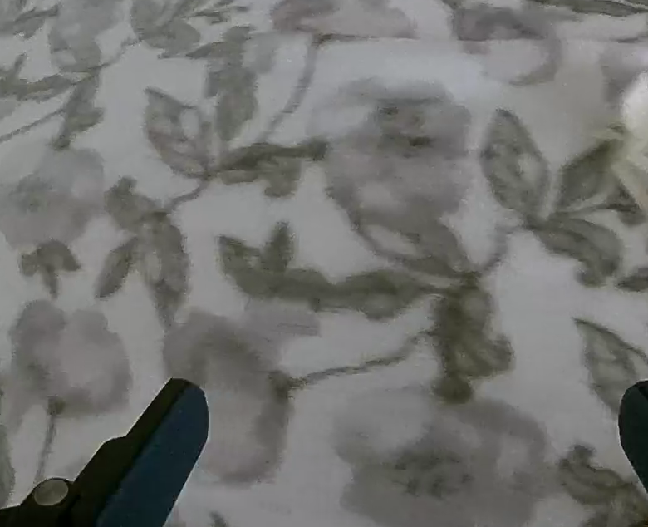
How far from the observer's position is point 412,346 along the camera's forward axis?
6.94 inches

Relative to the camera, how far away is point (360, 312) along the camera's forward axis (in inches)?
7.16

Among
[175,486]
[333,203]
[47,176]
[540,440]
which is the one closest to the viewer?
[175,486]

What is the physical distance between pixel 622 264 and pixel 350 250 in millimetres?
105

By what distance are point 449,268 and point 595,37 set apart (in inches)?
5.36

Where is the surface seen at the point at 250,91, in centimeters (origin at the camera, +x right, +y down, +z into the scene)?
(-3.4, -7.5, 21.4)

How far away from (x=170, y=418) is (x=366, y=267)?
4.11 inches

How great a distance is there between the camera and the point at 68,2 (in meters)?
0.257

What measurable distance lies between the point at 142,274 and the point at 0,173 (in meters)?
0.115

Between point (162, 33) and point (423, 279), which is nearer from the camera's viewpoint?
point (423, 279)

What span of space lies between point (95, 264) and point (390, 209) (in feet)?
0.412

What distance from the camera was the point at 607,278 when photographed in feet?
0.560

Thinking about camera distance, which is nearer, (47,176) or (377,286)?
(377,286)

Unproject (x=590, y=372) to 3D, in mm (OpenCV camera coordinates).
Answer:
(95, 41, 163)

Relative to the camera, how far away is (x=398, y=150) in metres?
0.196

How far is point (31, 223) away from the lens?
215 millimetres

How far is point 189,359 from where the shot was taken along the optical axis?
0.187 metres

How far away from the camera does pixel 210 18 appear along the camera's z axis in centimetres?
23.1

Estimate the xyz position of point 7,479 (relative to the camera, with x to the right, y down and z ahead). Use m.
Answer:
(-0.148, 0.097, 0.185)

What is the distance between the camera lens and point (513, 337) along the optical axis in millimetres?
171

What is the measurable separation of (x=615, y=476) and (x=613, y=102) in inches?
6.13

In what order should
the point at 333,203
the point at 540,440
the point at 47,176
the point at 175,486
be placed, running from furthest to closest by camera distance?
the point at 47,176 > the point at 333,203 > the point at 540,440 > the point at 175,486
